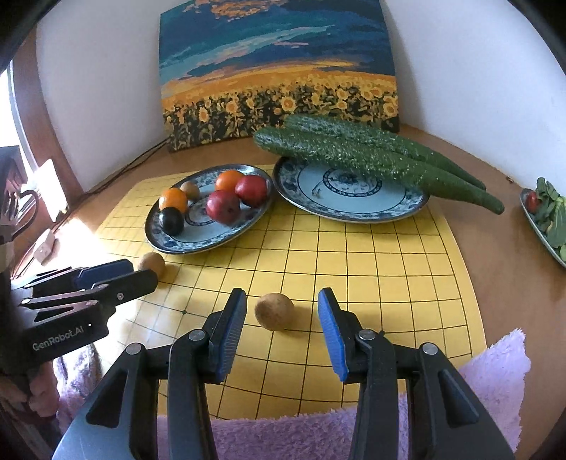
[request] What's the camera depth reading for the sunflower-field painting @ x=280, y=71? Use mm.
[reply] By my estimate, the sunflower-field painting @ x=280, y=71 is 322 mm from the camera.
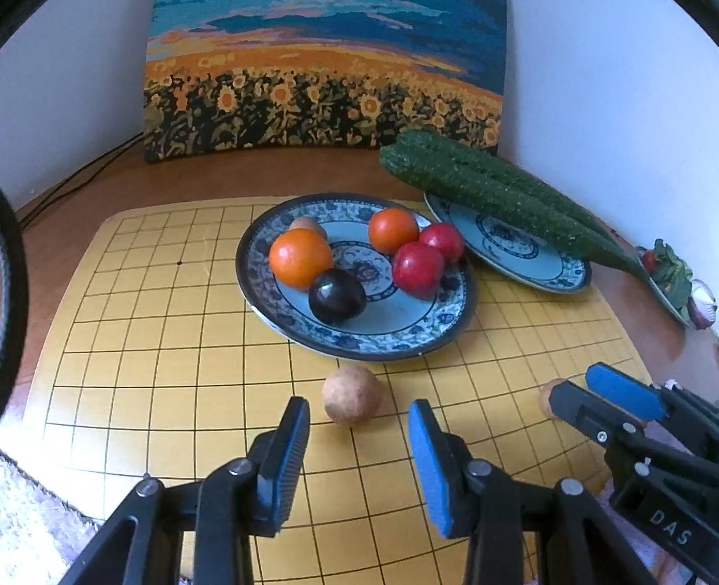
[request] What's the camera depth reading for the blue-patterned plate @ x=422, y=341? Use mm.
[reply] By my estimate, the blue-patterned plate @ x=422, y=341 is 161 mm from the camera.
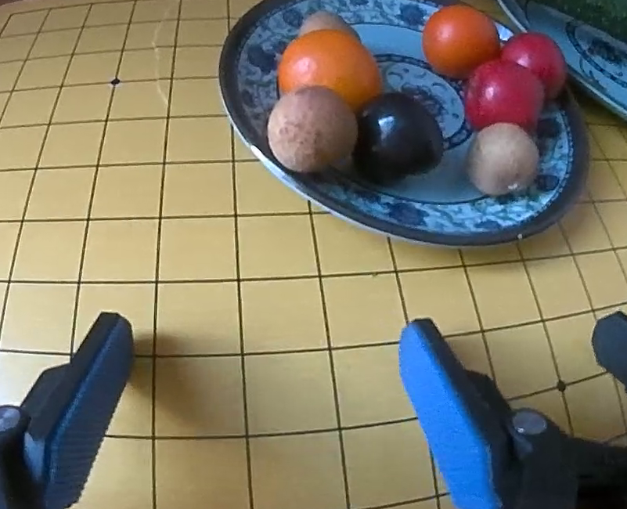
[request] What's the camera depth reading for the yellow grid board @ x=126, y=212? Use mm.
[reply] By my estimate, the yellow grid board @ x=126, y=212 is 143 mm from the camera.
